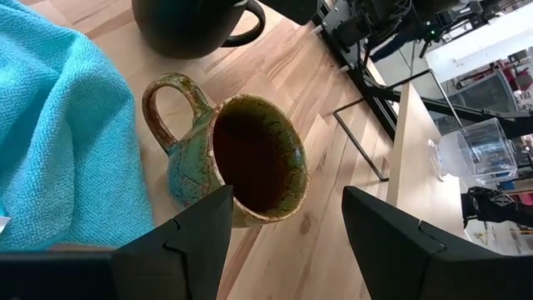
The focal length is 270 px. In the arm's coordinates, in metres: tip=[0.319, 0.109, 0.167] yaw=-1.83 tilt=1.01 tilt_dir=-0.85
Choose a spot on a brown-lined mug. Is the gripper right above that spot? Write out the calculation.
Brown-lined mug: pixel (239, 149)
Going straight down, the gripper lands at: (138, 240)
Error right in the picture ≈ 0.061 m
Error up in the picture ≈ 0.087 m
Picture right, in the arm's axes = (cos(yaw), sin(yaw)) = (cos(-1.83), sin(-1.83)) = (-0.256, -0.967)
Picture up, in the arm's axes = (-sin(yaw), cos(yaw)) = (0.967, -0.256)
Move = error right * picture right + error up * picture up = 0.061 * (-0.256, -0.967) + 0.087 * (0.967, -0.256) = (0.069, -0.081) m
New position = tip + move = (0.319, 0.109) + (0.069, -0.081) = (0.388, 0.028) m
Length of the move = sqrt(0.069^2 + (-0.081)^2) = 0.106 m
Lined up (within 0.02 m)? 0.106 >= 0.02, so no
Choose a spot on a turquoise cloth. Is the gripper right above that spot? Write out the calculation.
Turquoise cloth: pixel (75, 199)
Going straight down, the gripper lands at: (138, 240)
Error right in the picture ≈ -0.057 m
Error up in the picture ≈ 0.023 m
Picture right, in the arm's axes = (cos(yaw), sin(yaw)) = (cos(-1.83), sin(-1.83)) = (-0.256, -0.967)
Picture up, in the arm's axes = (-sin(yaw), cos(yaw)) = (0.967, -0.256)
Move = error right * picture right + error up * picture up = -0.057 * (-0.256, -0.967) + 0.023 * (0.967, -0.256) = (0.037, 0.049) m
New position = tip + move = (0.319, 0.109) + (0.037, 0.049) = (0.356, 0.158) m
Length of the move = sqrt(0.037^2 + 0.049^2) = 0.061 m
Lined up (within 0.02 m)? 0.061 >= 0.02, so no
